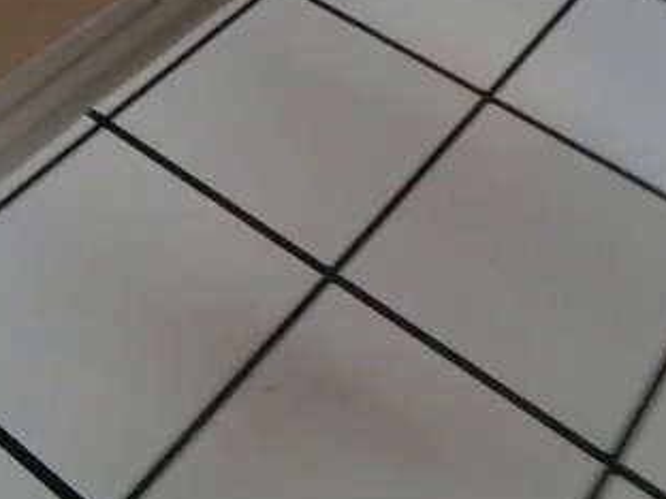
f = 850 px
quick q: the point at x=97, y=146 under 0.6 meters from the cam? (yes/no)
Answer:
Yes.
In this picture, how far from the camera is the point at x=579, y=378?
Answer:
Somewhere near 0.257 meters.
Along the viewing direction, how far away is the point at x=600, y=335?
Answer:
Roughly 0.265 meters from the viewpoint.
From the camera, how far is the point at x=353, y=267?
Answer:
The camera is 0.271 meters from the point at x=353, y=267.
